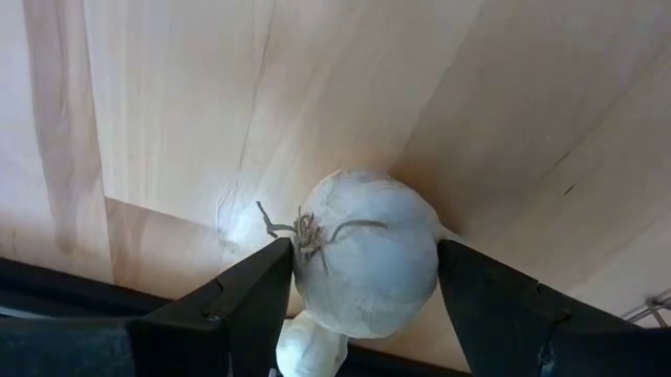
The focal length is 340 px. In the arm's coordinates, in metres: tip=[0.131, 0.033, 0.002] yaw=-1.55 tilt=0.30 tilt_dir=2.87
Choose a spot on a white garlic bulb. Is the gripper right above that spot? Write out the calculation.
White garlic bulb: pixel (366, 254)
Going straight down, the gripper lands at: (369, 250)
Gap right in the image: about -0.001 m
Gap up in the image: about 0.012 m
Image right, in the arm's axes = (cos(yaw), sin(yaw)) = (cos(-1.55), sin(-1.55)) = (0.021, -1.000)
Image up, in the arm's axes = (-sin(yaw), cos(yaw)) = (1.000, 0.021)
Move = gap right * image right + gap up * image up = -0.001 * (0.021, -1.000) + 0.012 * (1.000, 0.021) = (0.012, 0.001) m
New position = tip + move = (0.131, 0.033) + (0.012, 0.001) = (0.143, 0.034) m
Length of the move = sqrt(0.012^2 + 0.001^2) = 0.012 m
Lined up (within 0.02 m)? 0.012 < 0.02, so yes
